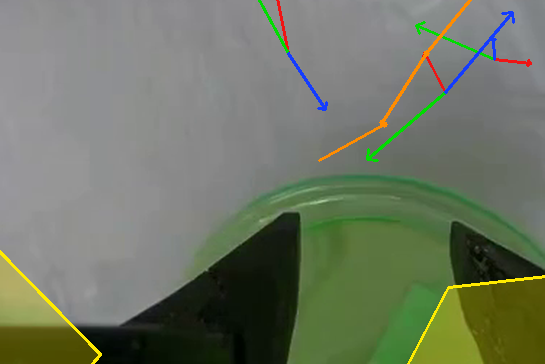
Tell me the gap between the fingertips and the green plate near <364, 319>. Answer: The distance from the fingertips to the green plate near <364, 319> is 0.070 meters.
